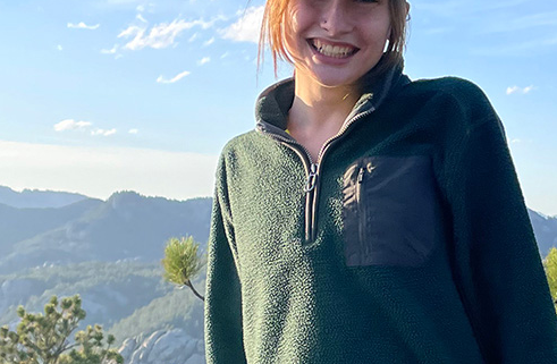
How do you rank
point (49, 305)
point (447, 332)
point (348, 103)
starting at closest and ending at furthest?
point (447, 332) → point (348, 103) → point (49, 305)

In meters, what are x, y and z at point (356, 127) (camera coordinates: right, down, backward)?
(0.14, -0.09, -1.30)

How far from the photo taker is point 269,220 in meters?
1.35

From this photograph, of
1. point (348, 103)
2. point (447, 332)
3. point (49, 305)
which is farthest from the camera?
point (49, 305)

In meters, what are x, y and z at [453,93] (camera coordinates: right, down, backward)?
(0.30, -0.15, -1.28)

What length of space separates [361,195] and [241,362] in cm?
49

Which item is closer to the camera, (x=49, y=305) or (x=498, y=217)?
(x=498, y=217)

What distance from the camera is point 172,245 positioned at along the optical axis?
3.12 meters

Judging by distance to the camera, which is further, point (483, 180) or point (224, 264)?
point (224, 264)

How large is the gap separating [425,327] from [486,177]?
0.90 ft

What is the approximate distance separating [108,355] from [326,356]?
1484 centimetres

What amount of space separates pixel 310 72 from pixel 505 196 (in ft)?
1.38

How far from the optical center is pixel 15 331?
14.8m

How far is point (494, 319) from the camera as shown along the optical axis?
119 centimetres

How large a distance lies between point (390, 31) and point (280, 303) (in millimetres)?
528

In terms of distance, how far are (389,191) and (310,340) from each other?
0.91 feet

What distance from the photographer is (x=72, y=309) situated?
49.0 feet

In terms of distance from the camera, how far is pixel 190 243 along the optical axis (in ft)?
10.2

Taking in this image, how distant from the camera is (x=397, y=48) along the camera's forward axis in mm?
1372

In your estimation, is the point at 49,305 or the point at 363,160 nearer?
the point at 363,160

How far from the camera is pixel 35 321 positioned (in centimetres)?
1478

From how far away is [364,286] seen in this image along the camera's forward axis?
118 centimetres

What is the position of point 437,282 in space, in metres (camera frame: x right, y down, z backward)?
(0.26, 0.16, -1.17)
